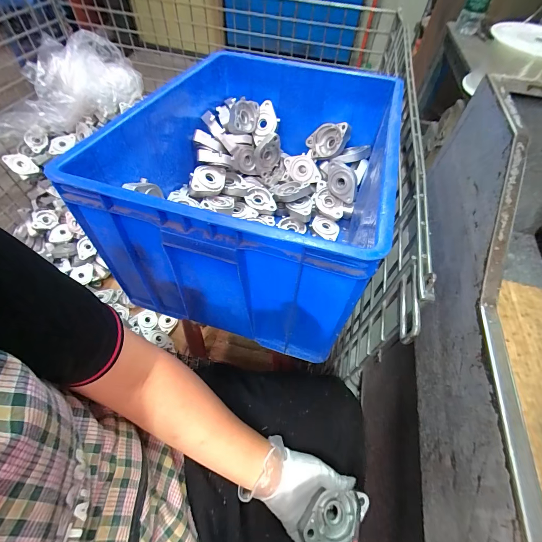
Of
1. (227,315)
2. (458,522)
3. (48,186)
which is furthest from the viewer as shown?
(48,186)

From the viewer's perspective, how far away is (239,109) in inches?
25.26

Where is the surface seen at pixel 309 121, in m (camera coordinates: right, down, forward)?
(0.095, -0.369, 0.724)

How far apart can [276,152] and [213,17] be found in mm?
614

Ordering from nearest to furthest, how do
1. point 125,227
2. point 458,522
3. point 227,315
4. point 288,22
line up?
point 458,522
point 125,227
point 227,315
point 288,22

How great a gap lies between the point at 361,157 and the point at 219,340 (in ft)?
2.376

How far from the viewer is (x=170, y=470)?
1.204ft

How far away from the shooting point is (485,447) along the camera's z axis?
25.0 cm

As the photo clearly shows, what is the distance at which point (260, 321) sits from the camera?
0.479m

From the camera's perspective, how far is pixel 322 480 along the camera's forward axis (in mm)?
402

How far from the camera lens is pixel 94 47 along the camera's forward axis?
0.985 metres

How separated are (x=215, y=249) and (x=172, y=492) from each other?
299 mm

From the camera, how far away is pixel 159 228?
34.5 centimetres

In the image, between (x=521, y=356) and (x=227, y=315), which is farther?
(x=227, y=315)

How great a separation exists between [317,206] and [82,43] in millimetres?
962

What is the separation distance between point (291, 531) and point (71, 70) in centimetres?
137.5

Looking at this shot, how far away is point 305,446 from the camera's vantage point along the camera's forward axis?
429 millimetres

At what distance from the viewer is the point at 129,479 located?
12.47 inches

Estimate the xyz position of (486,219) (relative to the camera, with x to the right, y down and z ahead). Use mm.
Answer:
(240, -58, 325)

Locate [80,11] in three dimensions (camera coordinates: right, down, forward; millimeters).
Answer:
(-646, -882, 994)

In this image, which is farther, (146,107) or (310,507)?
(146,107)

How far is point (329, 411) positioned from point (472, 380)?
0.231 metres
